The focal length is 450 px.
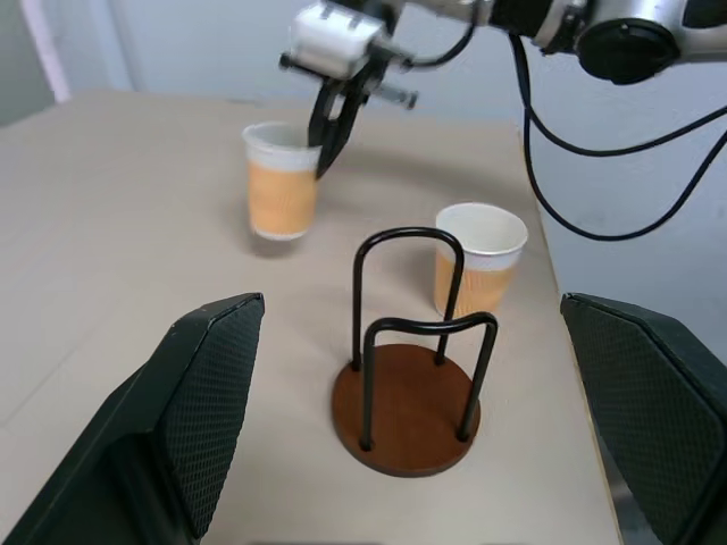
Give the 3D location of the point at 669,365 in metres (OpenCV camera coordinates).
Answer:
(0.046, 0.014, 0.067)

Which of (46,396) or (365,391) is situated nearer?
(365,391)

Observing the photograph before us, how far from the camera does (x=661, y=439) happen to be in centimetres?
6.8

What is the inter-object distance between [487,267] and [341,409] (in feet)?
0.481

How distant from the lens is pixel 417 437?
0.950 ft

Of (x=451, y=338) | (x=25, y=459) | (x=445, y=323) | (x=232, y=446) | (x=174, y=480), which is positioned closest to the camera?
(x=174, y=480)

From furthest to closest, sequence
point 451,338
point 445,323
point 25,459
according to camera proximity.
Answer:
1. point 451,338
2. point 25,459
3. point 445,323

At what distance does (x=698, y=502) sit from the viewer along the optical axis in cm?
6.1

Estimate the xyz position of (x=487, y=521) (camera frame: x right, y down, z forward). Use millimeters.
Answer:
(71, 143, 258)

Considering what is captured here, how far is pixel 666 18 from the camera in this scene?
12.27 inches

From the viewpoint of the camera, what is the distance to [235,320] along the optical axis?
0.281 feet

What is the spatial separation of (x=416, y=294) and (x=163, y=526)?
352 millimetres

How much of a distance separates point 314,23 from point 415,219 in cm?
24.0

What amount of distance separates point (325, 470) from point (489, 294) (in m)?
0.178

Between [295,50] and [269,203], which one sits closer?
[295,50]

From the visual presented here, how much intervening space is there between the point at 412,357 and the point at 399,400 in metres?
0.042

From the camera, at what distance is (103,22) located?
88.8 centimetres

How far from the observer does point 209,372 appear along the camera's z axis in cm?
7.2

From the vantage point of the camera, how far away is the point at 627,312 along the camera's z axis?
0.081 m

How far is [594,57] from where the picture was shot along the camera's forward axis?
343 mm

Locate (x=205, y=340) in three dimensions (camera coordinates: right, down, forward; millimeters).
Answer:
(-26, 10, 72)

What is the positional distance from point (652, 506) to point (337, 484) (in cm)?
23.1

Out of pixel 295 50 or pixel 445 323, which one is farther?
pixel 295 50
